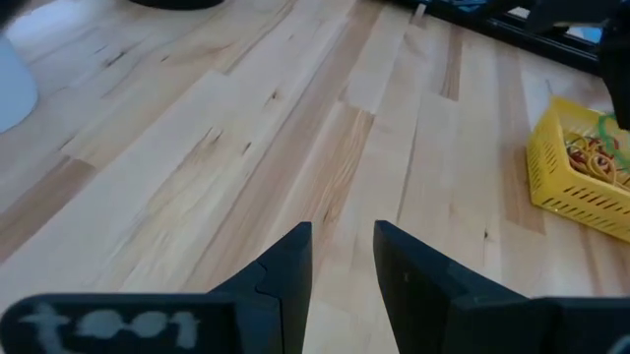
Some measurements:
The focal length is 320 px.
the shallow yellow plastic bin near column 567, row 192 ahead of fingertips along the approach axis (inches): 6
wrist-cam end effector alignment to the white plant pot near column 18, row 88 (inches; positive means right and up): (-9, 2)
TCP approach offset of the white plant pot near column 18, row 88 (inches): 6
the shallow yellow plastic bin near column 567, row 192 L/R of the gripper: right
